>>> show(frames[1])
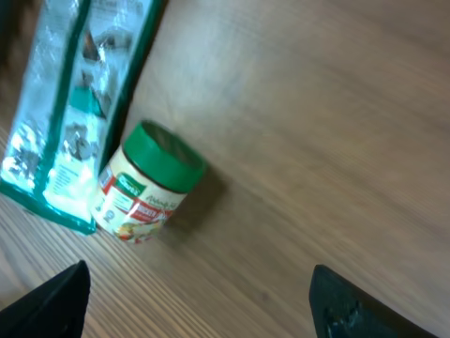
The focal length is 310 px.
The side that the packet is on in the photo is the left.
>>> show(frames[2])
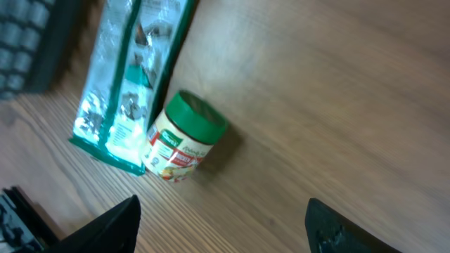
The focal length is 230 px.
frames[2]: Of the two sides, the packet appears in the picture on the left.
